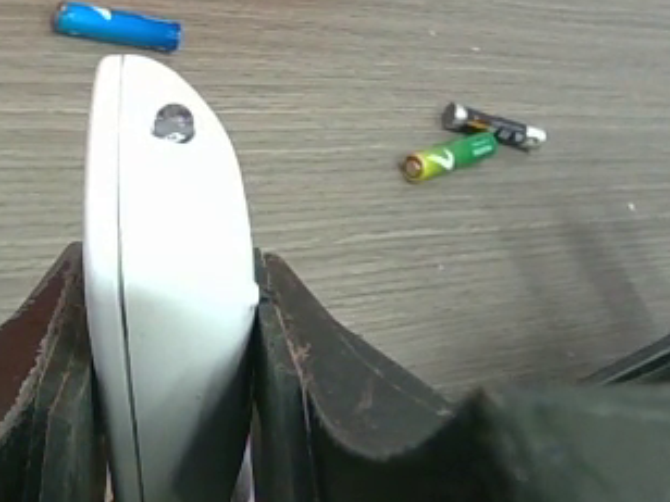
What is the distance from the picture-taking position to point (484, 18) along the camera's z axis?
1.286 feet

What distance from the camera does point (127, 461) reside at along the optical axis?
105 mm

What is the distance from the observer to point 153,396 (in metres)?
0.100

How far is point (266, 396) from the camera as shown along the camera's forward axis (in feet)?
0.348

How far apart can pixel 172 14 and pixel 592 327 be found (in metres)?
0.185

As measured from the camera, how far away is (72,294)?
0.118 metres

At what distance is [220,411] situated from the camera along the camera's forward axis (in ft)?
0.347

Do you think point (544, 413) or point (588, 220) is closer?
point (544, 413)

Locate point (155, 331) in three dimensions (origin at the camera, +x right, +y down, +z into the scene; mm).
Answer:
(-20, 9, 96)

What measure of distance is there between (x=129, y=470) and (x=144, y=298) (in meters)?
0.025

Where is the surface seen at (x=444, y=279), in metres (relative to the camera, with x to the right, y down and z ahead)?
(0.036, 0.009, 0.297)

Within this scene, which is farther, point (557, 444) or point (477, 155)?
point (477, 155)

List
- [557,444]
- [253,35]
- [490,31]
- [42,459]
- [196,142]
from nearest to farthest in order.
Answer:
[557,444], [42,459], [196,142], [253,35], [490,31]

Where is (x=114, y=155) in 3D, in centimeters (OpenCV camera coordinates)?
(-2.5, -1.1, 9.6)

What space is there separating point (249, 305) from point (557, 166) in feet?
0.909

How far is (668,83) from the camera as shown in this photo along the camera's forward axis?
0.439 metres

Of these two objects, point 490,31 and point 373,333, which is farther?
point 490,31

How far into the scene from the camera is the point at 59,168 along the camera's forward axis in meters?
0.242

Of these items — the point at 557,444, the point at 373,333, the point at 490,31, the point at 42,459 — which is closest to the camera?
the point at 557,444

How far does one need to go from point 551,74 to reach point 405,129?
102 mm

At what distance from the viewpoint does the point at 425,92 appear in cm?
34.3

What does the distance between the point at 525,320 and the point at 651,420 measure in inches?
10.74
